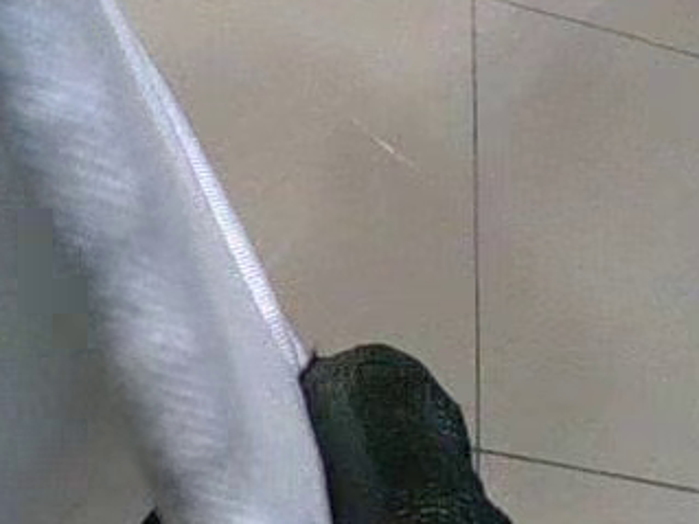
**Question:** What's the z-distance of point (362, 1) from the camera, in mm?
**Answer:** About 981 millimeters

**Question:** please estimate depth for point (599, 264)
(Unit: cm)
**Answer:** About 93.6 centimeters

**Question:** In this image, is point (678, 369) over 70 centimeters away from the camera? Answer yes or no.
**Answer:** Yes

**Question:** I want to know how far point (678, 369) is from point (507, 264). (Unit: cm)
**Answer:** About 19.7 centimeters

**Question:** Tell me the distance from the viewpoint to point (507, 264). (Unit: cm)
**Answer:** About 90.0 centimeters

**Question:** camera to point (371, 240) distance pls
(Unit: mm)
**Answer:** About 861 millimeters

